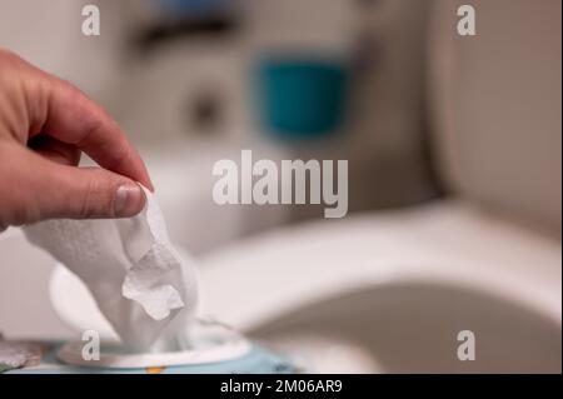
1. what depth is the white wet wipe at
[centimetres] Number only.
53
